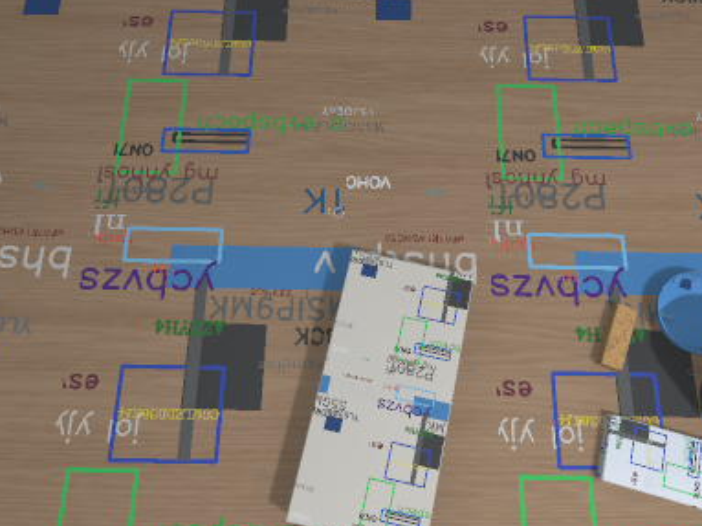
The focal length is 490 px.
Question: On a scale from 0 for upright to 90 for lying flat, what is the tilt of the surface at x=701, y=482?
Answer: about 90 deg

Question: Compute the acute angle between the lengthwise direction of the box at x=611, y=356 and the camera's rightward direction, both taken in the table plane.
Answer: about 67 deg

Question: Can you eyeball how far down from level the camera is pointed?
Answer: about 73 deg

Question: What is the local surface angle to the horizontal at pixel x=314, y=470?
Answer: about 0 deg

